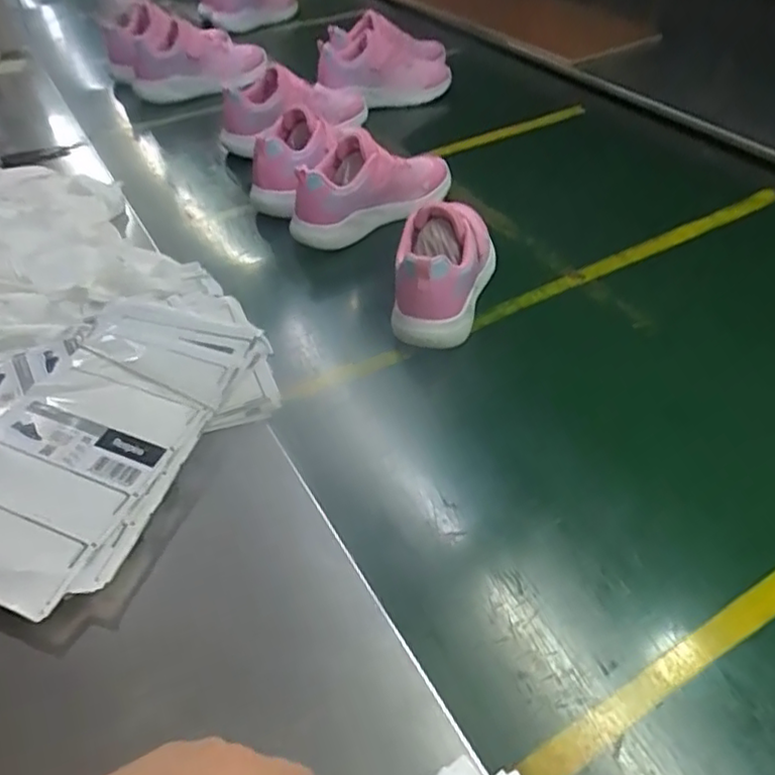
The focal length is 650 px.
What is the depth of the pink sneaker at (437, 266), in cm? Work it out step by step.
Edges: (443, 201), (443, 348)
Physical size across the line of sight ≈ 14.9 cm
Size in pixels = 348 − 201 = 147 px
Distance from the camera = focal length × physical size ÷ size in pixels = 650 × 14.9 ÷ 147 = 65.9 cm
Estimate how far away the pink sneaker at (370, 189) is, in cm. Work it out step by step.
Edges: (291, 236), (443, 159)
Physical size across the line of sight ≈ 20.6 cm
Size in pixels = √((443 − 291)² + (236 − 159)²) = 170 px
Distance from the camera = focal length × physical size ÷ size in pixels = 650 × 20.6 ÷ 170 = 78.8 cm
